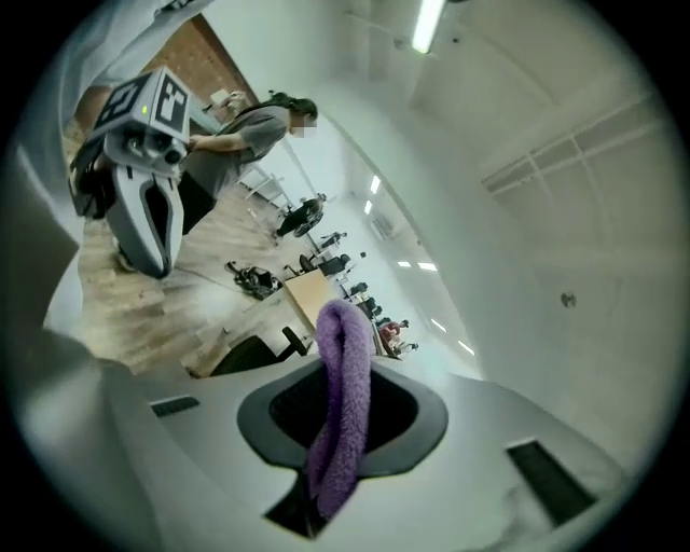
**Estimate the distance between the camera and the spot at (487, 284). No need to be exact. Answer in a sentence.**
It's about 6 feet away.

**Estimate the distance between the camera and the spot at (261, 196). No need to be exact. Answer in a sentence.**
It's about 13 feet away.

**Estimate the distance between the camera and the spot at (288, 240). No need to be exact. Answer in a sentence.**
It's about 14 feet away.

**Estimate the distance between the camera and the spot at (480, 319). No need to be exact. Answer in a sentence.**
It's about 6 feet away.

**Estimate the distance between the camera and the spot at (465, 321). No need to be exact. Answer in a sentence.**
It's about 7 feet away.

